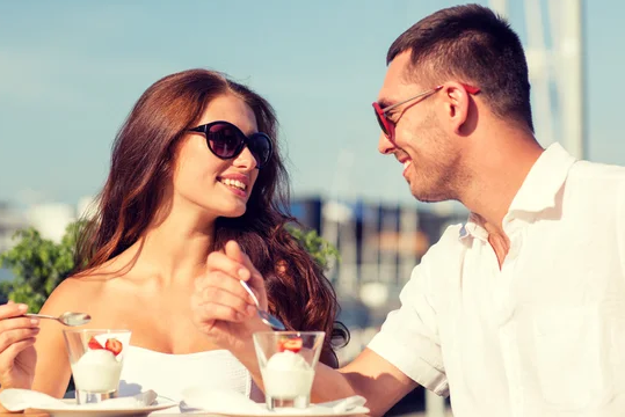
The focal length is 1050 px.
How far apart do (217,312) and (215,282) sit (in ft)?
0.24

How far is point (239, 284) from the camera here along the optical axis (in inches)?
95.8

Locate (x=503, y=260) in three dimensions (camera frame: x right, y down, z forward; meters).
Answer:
(0.55, 0.15, 3.05)

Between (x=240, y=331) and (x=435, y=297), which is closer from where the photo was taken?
(x=240, y=331)

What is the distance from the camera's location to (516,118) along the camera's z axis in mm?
3109

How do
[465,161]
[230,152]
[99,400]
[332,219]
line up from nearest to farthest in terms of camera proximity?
[99,400]
[465,161]
[230,152]
[332,219]

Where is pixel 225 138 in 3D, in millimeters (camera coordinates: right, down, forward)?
(-325, -262, 3932)

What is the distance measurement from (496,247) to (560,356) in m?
0.45

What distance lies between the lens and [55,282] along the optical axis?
5.43 m

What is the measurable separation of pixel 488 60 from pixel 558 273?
0.73 metres

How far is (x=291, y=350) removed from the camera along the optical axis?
2.34 m

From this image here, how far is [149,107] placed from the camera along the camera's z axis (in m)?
4.16

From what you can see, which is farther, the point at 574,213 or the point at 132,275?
the point at 132,275

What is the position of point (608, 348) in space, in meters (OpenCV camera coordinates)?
(0.75, 0.35, 2.68)

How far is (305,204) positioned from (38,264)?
31860 mm

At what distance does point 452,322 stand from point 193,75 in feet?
5.30

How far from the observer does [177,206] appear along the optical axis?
4114 millimetres

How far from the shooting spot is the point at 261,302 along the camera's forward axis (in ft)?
8.27

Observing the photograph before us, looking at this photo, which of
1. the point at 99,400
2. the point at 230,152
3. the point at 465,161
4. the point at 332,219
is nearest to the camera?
the point at 99,400

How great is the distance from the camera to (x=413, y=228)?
32.3m

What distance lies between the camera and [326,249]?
5494 millimetres

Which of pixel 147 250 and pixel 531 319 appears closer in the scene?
pixel 531 319

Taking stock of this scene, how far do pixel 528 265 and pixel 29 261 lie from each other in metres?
3.29
